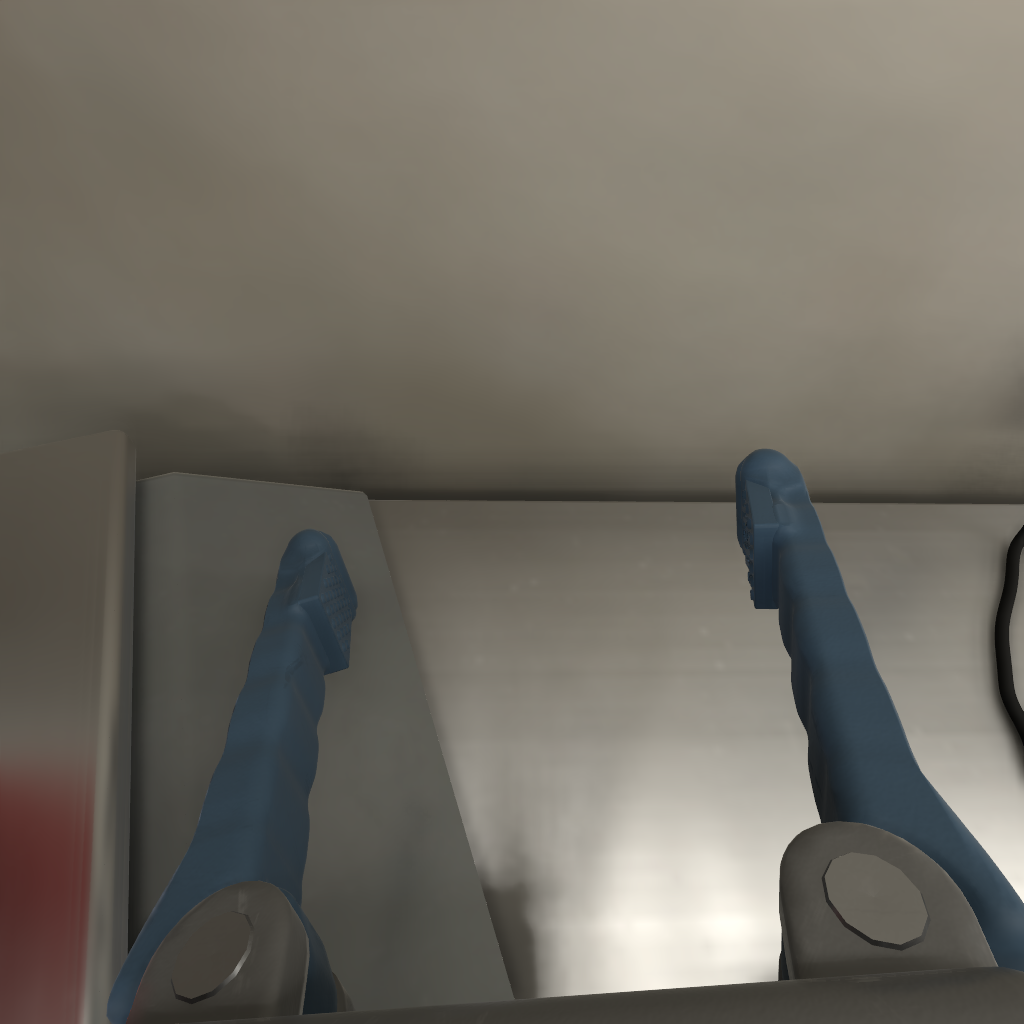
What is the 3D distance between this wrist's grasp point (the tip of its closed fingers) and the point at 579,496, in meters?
0.185

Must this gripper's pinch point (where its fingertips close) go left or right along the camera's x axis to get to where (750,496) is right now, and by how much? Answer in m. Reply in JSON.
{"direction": "right", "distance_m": 0.056}

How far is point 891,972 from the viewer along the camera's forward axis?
52 mm

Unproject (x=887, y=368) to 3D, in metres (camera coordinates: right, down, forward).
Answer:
(0.191, -0.073, 0.277)

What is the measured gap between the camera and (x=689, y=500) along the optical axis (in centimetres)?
36.3

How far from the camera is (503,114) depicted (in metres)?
0.185

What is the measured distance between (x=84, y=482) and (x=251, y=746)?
0.160 metres

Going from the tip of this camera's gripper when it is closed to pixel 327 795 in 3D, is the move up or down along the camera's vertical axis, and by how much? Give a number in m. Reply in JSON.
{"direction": "down", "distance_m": 0.088}

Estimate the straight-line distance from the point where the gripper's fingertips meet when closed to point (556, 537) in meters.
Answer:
0.149

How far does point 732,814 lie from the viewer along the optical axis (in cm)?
24.1

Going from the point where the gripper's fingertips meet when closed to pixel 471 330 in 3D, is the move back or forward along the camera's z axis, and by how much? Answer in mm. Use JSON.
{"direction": "forward", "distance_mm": 76}

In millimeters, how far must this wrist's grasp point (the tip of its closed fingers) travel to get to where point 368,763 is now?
104

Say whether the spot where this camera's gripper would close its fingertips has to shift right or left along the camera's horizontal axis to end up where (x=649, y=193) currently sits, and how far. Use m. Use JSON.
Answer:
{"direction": "right", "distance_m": 0.045}

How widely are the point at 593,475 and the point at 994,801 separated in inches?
9.73

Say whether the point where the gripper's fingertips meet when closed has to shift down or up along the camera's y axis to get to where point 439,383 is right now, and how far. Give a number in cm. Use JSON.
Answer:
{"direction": "up", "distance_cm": 7.3}

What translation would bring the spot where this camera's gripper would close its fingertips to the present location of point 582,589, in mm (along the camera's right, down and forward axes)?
(32, 36, 128)

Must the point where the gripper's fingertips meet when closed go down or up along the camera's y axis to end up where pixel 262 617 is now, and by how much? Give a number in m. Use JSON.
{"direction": "down", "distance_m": 0.034}

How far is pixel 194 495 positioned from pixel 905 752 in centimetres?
24.9

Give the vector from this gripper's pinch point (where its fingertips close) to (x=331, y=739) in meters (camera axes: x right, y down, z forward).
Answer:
(-0.072, 0.074, 0.018)

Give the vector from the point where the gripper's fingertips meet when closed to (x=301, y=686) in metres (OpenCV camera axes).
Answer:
(-0.056, 0.033, -0.051)
